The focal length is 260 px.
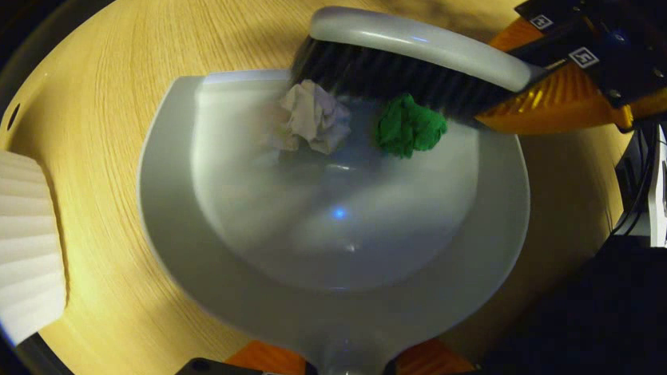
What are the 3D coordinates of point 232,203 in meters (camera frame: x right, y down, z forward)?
(-0.065, 0.011, 0.155)

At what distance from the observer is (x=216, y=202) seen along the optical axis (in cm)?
15.3

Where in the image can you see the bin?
[10,236]

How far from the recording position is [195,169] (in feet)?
0.500

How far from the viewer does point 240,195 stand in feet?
0.516

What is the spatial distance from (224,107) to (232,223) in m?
0.090

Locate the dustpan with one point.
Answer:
(334, 236)

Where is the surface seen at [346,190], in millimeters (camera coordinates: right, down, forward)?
(8, 2, 166)

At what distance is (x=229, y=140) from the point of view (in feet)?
0.525

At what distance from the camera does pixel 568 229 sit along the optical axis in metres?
0.205

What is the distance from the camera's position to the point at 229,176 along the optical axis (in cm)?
15.8

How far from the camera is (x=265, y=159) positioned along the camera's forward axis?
0.163 m

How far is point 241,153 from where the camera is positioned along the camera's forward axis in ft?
0.527
